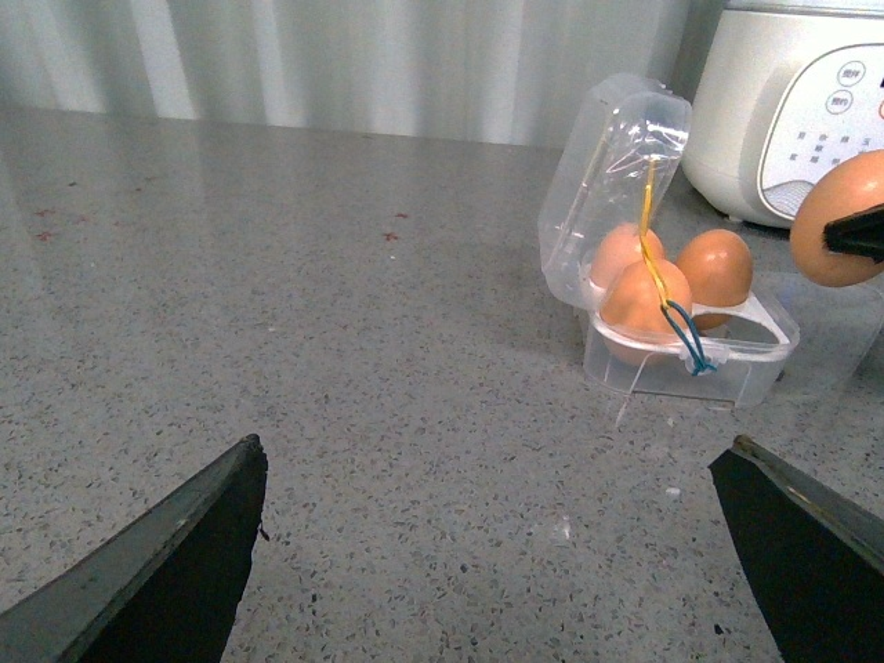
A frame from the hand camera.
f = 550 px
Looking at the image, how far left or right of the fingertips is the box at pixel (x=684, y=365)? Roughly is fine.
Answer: With respect to the gripper tips, the lateral displacement of the box at pixel (x=684, y=365) is 107 mm right.
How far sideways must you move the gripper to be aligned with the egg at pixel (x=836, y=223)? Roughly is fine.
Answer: The lateral move that lines the hand up with the egg at pixel (x=836, y=223) is 161 mm right.
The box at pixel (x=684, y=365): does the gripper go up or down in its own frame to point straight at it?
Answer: In the gripper frame, pointing straight at the box at pixel (x=684, y=365) requires the gripper to move down.
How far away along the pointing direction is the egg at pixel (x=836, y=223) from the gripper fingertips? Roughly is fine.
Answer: The forward offset of the egg at pixel (x=836, y=223) from the gripper's fingertips along the approach axis is 150 mm.
